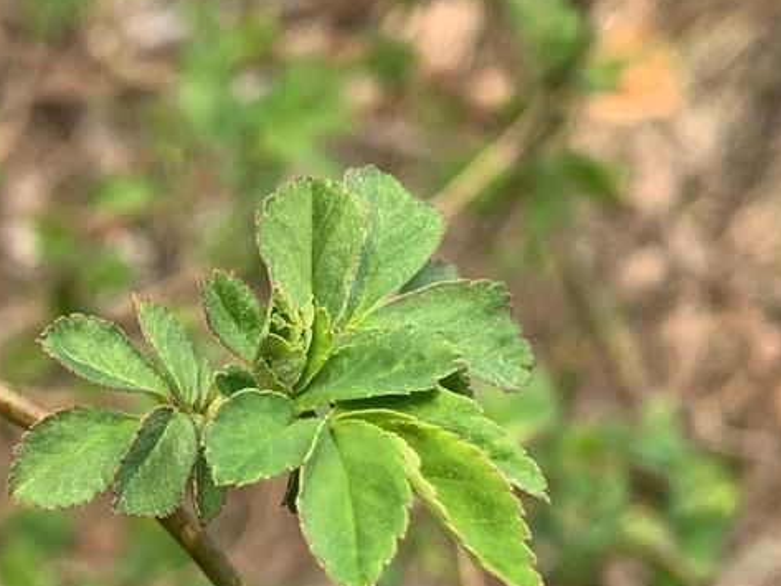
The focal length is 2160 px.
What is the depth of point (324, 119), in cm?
45.5
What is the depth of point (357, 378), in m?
0.193
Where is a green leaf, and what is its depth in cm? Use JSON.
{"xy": [466, 430], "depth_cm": 19.1}
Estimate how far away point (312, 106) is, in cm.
45.6
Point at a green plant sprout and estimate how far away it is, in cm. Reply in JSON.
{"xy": [311, 390], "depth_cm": 19.6}
